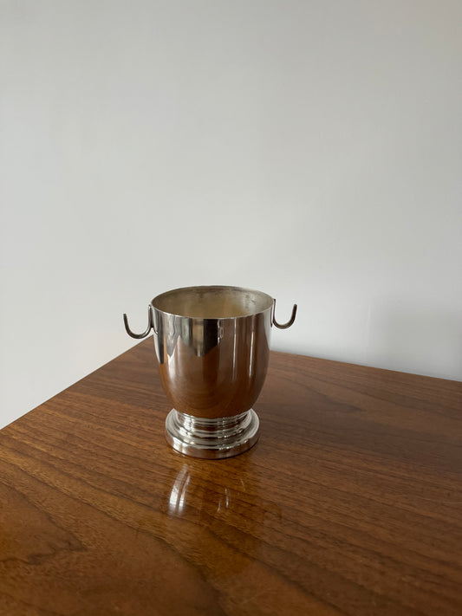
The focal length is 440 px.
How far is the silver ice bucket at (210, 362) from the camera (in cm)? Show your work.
Edge pixels: (122, 315), (296, 315)
Actual span: about 19.2 cm
Span in the image = 296 - 122 = 174 px
Distance = focal length * actual span / span in the image = 440 * 19.2 / 174 = 48.6 cm
